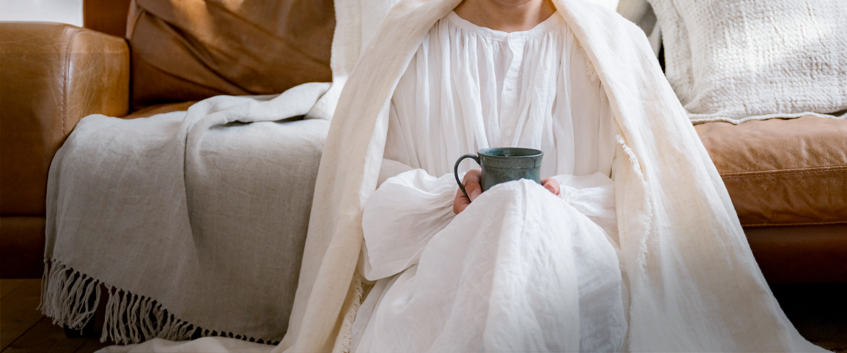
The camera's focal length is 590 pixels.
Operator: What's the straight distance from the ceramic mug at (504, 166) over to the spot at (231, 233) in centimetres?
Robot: I'd say 63.5 cm.
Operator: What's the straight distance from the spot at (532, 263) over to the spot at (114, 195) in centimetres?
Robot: I'd say 89.9 cm.
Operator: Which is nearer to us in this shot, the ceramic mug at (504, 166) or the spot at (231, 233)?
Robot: The ceramic mug at (504, 166) is closest.
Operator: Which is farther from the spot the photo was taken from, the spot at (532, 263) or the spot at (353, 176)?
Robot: The spot at (353, 176) is more distant.
